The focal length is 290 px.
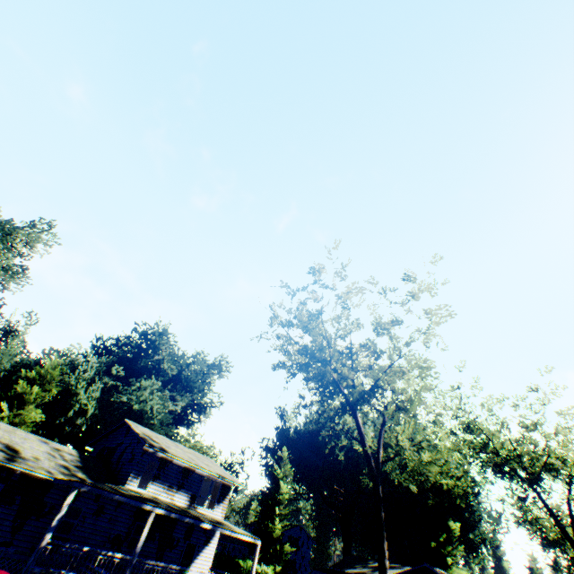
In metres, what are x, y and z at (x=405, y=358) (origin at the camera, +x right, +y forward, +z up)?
(8.59, 20.73, -5.15)

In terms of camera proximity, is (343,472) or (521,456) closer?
(521,456)

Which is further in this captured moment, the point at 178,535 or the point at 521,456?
the point at 521,456

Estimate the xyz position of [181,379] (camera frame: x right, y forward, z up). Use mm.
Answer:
(-16558, 45094, -14585)

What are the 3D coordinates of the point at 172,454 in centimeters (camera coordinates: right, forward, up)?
(-928, 2330, -1358)

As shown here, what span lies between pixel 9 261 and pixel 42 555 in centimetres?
3209

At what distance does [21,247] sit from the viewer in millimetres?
40125

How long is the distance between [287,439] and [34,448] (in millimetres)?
60994

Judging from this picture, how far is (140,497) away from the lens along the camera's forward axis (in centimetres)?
1867

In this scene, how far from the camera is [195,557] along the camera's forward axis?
23.4 m

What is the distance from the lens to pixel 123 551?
1997 centimetres

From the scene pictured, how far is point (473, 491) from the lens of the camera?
61.7 m

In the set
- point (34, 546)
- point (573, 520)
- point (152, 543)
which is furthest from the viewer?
point (573, 520)

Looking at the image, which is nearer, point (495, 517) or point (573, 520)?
point (573, 520)

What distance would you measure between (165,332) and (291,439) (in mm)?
40762

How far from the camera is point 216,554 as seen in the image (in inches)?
1716

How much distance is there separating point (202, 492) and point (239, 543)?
142 ft

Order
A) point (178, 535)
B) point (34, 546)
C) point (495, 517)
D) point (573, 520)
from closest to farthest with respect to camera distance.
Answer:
point (34, 546)
point (178, 535)
point (573, 520)
point (495, 517)

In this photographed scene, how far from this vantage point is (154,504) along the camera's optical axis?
59.4 ft

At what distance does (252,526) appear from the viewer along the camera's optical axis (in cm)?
6256

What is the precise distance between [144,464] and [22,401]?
18185mm

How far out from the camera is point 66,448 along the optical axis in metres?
22.9

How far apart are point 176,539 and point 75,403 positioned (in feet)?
68.3
